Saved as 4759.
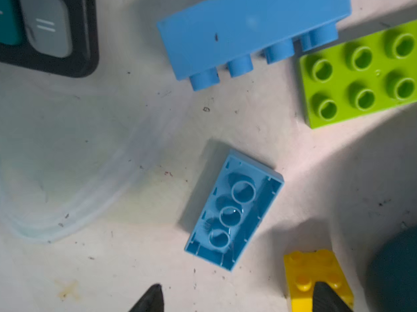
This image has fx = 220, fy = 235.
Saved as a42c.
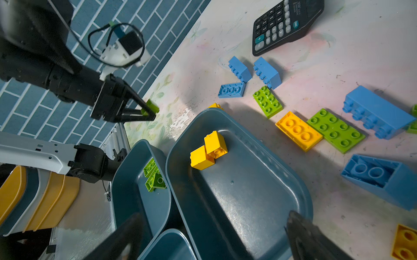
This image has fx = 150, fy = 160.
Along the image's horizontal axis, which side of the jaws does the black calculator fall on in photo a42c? Right.
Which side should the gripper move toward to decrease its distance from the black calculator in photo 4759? Left.
